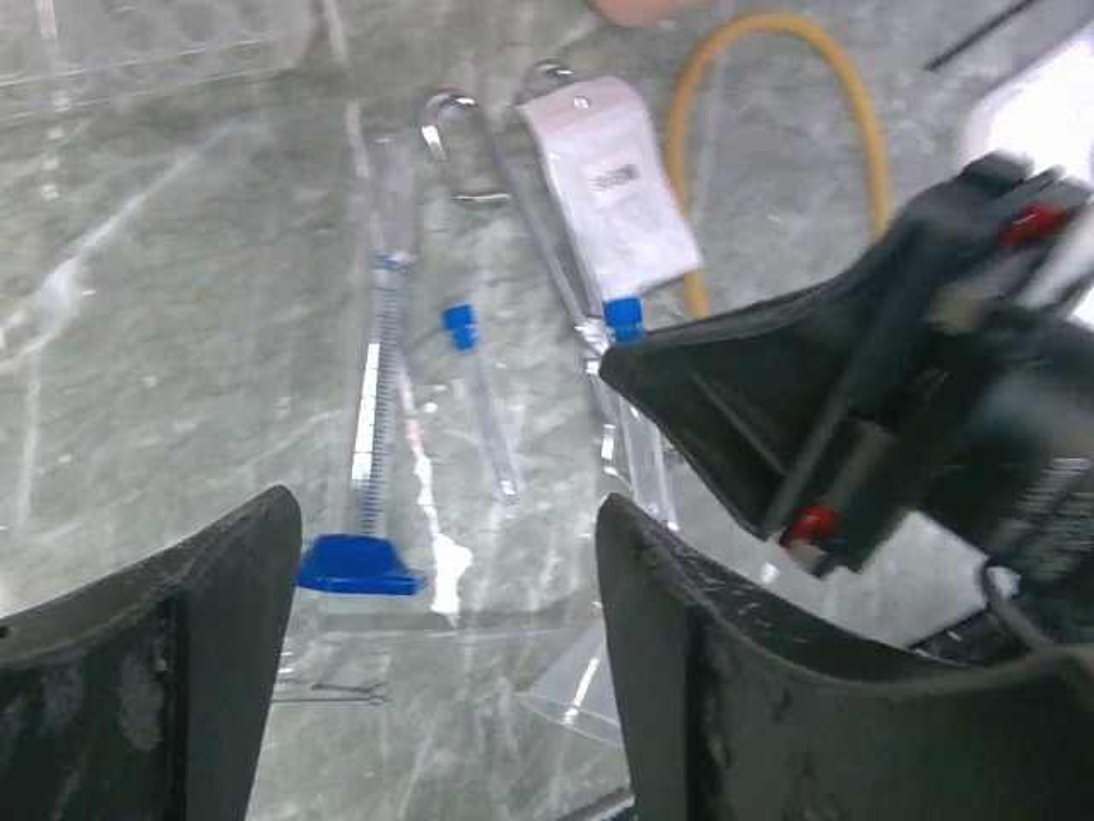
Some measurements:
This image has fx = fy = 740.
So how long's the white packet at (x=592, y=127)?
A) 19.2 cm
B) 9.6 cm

B) 9.6 cm

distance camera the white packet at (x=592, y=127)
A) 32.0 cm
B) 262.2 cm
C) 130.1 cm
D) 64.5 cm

A) 32.0 cm

